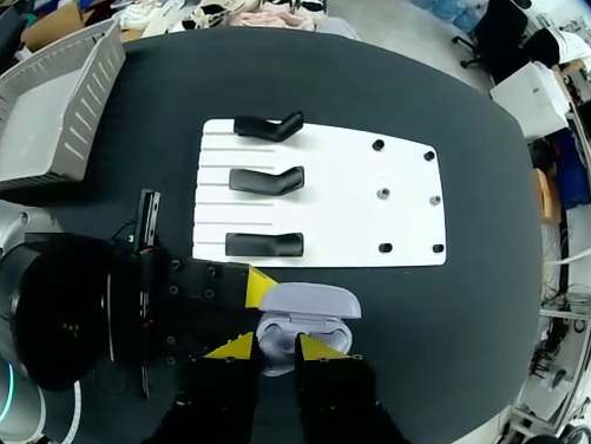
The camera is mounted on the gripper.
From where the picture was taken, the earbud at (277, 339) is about 10.2 centimetres away.
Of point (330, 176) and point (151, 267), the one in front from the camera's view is point (151, 267).
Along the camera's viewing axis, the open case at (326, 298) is 11.1 centimetres out.
